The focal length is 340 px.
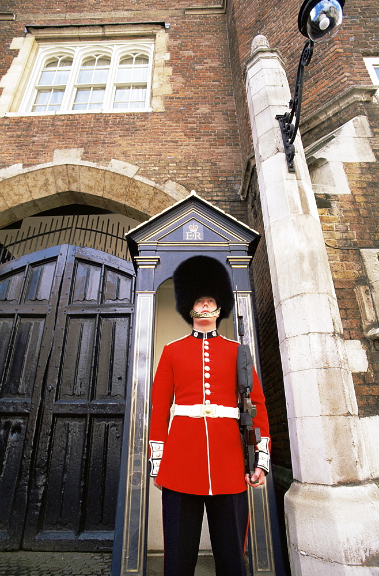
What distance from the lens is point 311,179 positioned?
3.71 metres

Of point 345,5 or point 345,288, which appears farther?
point 345,5

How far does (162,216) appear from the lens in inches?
140

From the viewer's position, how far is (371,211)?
11.7ft

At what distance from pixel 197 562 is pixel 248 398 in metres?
2.23

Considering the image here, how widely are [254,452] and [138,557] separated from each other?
4.05 ft

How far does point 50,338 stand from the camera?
15.8ft

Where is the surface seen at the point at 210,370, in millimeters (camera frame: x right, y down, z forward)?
(139, 547, 2234)

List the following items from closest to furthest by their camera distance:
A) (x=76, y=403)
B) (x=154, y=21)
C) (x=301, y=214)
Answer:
(x=301, y=214), (x=76, y=403), (x=154, y=21)

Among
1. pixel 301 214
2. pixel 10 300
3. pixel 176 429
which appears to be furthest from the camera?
pixel 10 300

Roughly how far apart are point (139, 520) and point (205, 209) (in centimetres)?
285

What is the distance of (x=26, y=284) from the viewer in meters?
5.32

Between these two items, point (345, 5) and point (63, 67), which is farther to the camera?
point (63, 67)

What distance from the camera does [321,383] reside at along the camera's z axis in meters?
2.51

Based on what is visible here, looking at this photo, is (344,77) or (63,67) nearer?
(344,77)

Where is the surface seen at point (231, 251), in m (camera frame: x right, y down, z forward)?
(0.43, -0.37, 3.39)

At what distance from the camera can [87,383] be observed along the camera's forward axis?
4.55m

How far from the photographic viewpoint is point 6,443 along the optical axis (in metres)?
4.29

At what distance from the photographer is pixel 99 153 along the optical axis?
19.9ft

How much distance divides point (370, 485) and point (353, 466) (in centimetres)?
17

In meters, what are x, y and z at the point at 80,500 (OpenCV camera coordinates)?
(-1.28, 2.51, 3.98)

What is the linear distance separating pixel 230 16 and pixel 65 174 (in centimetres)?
516

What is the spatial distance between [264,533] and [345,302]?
2015mm
